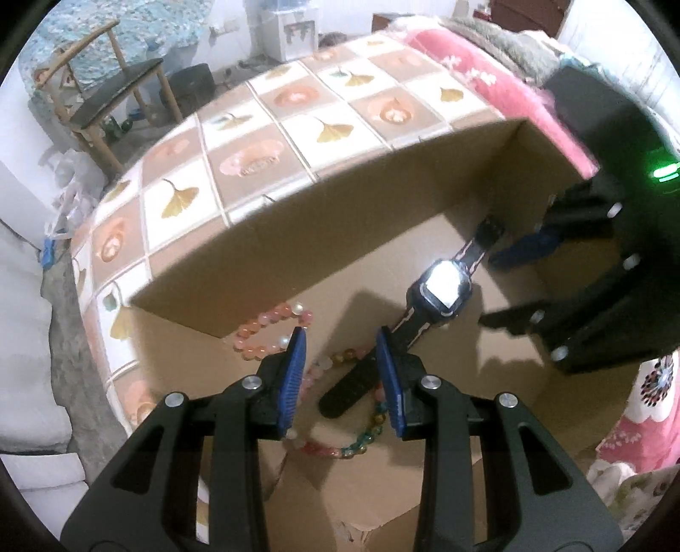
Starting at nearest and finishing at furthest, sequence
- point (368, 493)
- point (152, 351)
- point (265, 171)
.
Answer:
point (152, 351)
point (368, 493)
point (265, 171)

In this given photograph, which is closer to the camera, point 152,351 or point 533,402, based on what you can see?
point 152,351

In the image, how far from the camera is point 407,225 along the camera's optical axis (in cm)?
21.7

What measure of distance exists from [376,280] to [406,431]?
15.4 cm

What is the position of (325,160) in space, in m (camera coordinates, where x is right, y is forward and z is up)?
(-0.017, 0.259, 0.116)

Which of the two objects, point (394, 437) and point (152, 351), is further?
point (394, 437)

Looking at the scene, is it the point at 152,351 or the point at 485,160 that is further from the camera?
the point at 485,160

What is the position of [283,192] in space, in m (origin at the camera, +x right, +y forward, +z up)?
(-0.057, 0.243, 0.076)

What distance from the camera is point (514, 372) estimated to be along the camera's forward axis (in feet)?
0.610

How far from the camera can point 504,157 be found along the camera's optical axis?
7.59 inches

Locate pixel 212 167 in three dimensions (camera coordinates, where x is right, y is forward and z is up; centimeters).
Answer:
(-14.8, 25.5, 11.6)

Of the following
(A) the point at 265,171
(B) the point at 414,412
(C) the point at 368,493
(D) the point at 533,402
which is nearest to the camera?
(B) the point at 414,412

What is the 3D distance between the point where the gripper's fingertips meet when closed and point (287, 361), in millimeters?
45

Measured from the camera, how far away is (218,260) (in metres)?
0.111

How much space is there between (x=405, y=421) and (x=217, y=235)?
0.098m

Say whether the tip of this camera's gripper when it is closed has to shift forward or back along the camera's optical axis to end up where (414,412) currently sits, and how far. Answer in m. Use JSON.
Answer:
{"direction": "back", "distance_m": 0.063}

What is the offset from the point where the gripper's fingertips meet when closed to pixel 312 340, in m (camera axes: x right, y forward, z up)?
(-0.023, 0.063, -0.019)

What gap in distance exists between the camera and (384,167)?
0.127 m

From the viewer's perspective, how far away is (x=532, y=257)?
0.468ft

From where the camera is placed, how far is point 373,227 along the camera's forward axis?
182 mm

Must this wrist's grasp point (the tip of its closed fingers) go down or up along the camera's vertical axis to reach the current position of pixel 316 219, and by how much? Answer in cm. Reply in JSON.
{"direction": "up", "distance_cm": 6.1}

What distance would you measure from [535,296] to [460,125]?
0.233 meters

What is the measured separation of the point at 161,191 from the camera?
243mm

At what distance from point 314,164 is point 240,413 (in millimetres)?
247

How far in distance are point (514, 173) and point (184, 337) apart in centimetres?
29.1

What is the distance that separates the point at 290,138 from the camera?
271 millimetres

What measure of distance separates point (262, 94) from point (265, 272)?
32.1 cm
